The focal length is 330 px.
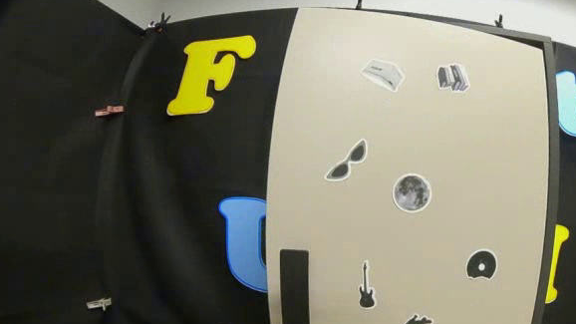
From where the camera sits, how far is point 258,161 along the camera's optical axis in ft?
3.306

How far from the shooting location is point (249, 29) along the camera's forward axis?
114.3 centimetres

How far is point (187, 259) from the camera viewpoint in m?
0.988

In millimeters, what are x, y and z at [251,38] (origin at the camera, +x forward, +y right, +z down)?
(1122, -170, -509)

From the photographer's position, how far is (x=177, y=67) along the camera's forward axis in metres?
1.173

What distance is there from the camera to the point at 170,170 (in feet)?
3.549

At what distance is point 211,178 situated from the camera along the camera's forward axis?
1.036m

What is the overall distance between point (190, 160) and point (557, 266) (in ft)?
4.401

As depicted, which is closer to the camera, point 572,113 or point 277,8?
point 572,113

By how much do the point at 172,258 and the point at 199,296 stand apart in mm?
160

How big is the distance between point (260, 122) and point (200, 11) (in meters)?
0.786

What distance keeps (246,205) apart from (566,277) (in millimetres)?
1148

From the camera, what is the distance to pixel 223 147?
3.442 ft

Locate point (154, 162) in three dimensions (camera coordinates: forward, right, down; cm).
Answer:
(107.8, -47.1, -1.6)

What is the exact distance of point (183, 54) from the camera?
1182 millimetres
